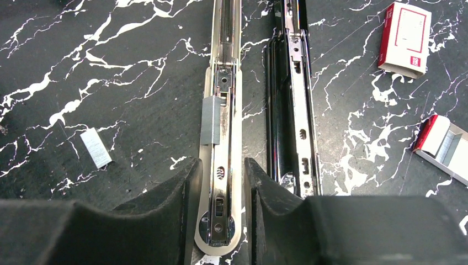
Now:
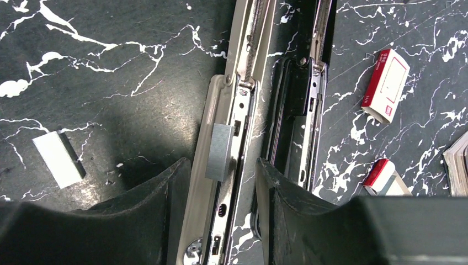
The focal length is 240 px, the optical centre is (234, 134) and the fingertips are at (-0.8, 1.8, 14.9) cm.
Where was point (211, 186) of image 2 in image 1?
[209, 152]
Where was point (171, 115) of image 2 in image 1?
[177, 107]
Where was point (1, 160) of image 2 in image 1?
[65, 154]
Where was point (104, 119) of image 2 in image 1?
[127, 117]
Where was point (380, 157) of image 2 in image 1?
[429, 116]
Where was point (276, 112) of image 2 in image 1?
[271, 87]
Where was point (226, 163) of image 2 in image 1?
[216, 128]
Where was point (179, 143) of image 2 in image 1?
[186, 128]
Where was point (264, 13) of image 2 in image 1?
[232, 7]
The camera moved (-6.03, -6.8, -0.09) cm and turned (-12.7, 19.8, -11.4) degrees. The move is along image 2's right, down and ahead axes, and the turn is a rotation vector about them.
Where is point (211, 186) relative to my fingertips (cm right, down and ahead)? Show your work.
Same point in image 1: (209, 152)
Lens distortion: small
Corrected for the turn = (209, 152) rotated by (12.7, -19.8, 11.4) degrees = (120, 82)
Disparity in y = 82 − 186 = -104 px
Pixels from centre = 82 − 134 = -52 px
Depth = (focal length × move down − pixels from centre × move ahead) ÷ disparity = (240 × (-6.8) − (-52) × (-0.09)) ÷ (-104) = (-1632 − 4.68) ÷ (-104) = -1636.68 ÷ (-104) = 15.7 cm
Right of the camera = (x − centre x) × depth ÷ focal length = (211 − 234) × 15.7 ÷ 240 = -1.5 cm
Down from the camera = (y − centre y) × depth ÷ focal length = (186 − 134) × 15.7 ÷ 240 = 3.4 cm
From the fingertips = (right, down, depth) − fingertips = (-1.5, 3.4, 15.7) − (-0.8, 1.8, 14.9) = (-0.7, 1.6, 0.8) cm
Between the fingers? maybe
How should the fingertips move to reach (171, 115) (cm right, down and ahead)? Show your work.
Same point in image 1: (177, 107)
Lens distortion: small
Corrected for the turn = (177, 107) rotated by (12.7, -19.8, 11.4) degrees = (85, 18)
Disparity in y = 18 − 115 = -97 px
Pixels from centre = 18 − 134 = -116 px
Depth = (focal length × move down − pixels from centre × move ahead) ÷ disparity = (240 × (-6.8) − (-116) × (-0.09)) ÷ (-97) = (-1632 − 10.44) ÷ (-97) = -1642.44 ÷ (-97) = 16.9 cm
Right of the camera = (x − centre x) × depth ÷ focal length = (171 − 234) × 16.9 ÷ 240 = -4.4 cm
Down from the camera = (y − centre y) × depth ÷ focal length = (115 − 134) × 16.9 ÷ 240 = -1.3 cm
From the fingertips = (right, down, depth) − fingertips = (-4.4, -1.3, 16.9) − (-0.8, 1.8, 14.9) = (-3.6, -3.1, 2.0) cm
Between the fingers? no
